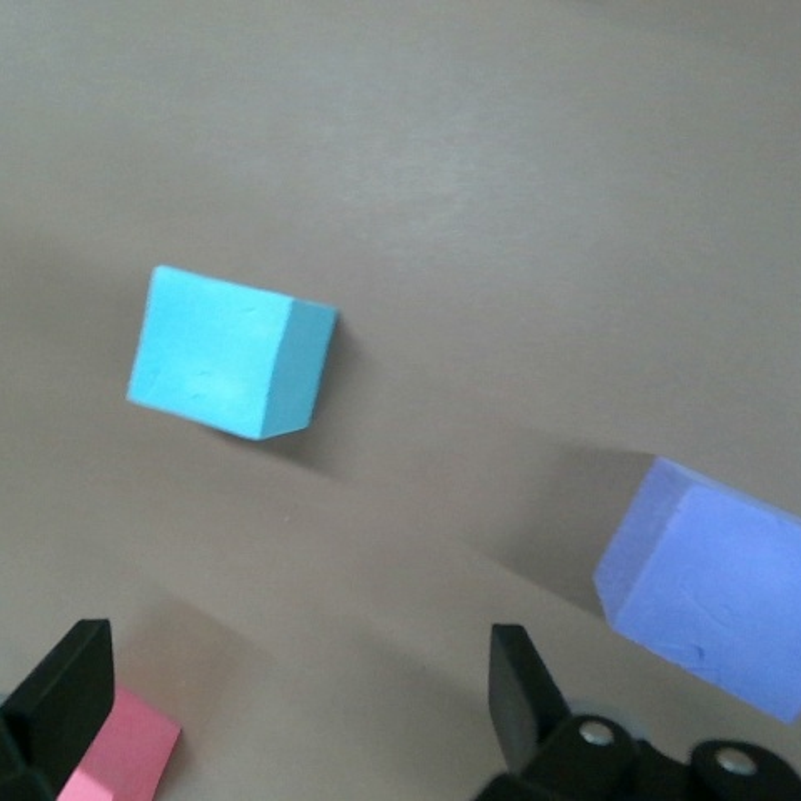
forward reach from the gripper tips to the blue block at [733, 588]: 4.5 centimetres
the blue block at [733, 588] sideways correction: Right 13.7 centimetres
